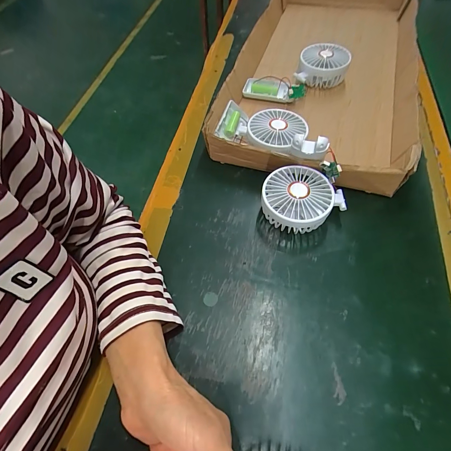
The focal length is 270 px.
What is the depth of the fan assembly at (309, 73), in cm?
47.9
